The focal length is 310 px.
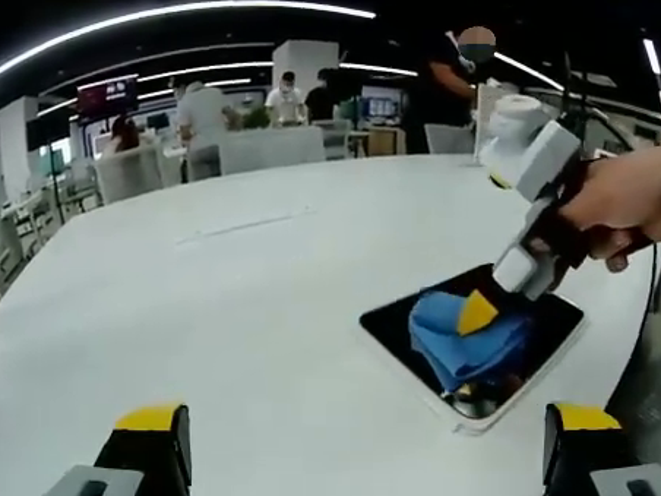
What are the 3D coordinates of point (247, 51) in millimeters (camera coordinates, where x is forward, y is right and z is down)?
(4725, -1583, -3606)

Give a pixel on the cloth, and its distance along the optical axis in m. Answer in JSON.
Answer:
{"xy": [464, 344], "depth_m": 0.225}

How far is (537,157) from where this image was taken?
0.174 metres

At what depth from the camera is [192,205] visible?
0.835 m

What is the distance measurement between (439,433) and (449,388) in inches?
1.60

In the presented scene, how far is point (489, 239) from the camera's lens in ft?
1.679

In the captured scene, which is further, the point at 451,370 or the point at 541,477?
the point at 451,370

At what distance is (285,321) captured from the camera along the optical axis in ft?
1.053

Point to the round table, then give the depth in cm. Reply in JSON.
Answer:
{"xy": [218, 331], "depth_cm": 30.7}

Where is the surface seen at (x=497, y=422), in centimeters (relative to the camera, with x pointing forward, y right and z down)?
(18.1, 12.4, 12.9)

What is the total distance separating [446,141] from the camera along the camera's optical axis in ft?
5.487

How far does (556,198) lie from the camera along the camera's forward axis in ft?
0.579

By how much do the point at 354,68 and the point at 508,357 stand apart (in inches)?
229.47

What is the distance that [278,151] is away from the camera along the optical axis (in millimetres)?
1298

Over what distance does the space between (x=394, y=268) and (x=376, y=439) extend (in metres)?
0.260

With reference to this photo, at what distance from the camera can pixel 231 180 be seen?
1133 millimetres

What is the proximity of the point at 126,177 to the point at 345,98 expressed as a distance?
3.022m

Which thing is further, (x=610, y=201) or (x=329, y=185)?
(x=329, y=185)

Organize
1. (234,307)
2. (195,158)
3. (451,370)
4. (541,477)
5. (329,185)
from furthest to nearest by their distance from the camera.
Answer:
1. (195,158)
2. (329,185)
3. (234,307)
4. (451,370)
5. (541,477)
